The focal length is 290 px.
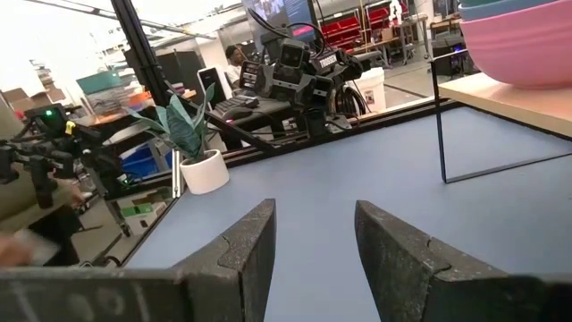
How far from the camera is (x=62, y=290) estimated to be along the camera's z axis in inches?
1.40

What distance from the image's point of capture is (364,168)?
0.57 metres

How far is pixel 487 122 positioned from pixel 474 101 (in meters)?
0.37

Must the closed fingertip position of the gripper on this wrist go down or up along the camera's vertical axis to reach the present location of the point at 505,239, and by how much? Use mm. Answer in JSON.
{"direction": "down", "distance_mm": 65}

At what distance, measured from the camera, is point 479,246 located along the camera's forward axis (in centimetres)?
31.3

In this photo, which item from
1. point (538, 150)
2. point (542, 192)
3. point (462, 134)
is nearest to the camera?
point (542, 192)

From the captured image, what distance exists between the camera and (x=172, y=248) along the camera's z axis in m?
0.49

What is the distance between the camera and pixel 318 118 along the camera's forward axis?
759 millimetres

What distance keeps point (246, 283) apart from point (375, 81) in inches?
129.73

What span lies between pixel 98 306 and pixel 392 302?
66 millimetres

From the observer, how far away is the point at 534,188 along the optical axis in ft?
1.24

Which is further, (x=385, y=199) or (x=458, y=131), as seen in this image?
(x=458, y=131)

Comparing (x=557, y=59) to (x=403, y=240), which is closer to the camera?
(x=403, y=240)

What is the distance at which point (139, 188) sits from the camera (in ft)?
2.91

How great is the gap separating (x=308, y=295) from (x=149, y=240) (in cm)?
36.1

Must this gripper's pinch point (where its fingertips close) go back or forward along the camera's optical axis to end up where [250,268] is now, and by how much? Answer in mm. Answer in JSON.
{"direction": "back", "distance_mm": 43}

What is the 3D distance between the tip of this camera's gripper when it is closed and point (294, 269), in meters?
0.27

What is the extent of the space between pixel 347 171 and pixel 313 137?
218 millimetres

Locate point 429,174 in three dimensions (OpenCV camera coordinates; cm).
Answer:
(23.7, 2.1, 48.0)

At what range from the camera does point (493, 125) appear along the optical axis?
23.29 inches

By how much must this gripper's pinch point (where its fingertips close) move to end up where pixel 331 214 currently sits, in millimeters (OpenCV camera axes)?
(58, 62, 342)

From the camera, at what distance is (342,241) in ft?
1.26

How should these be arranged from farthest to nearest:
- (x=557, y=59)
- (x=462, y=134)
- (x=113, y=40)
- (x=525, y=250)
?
(x=113, y=40), (x=462, y=134), (x=525, y=250), (x=557, y=59)

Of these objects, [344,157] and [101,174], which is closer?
[344,157]

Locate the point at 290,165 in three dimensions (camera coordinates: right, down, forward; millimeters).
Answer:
(9, 8, 693)

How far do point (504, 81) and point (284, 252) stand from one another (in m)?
0.32

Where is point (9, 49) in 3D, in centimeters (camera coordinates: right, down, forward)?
(-311.0, -126.2, 322.1)
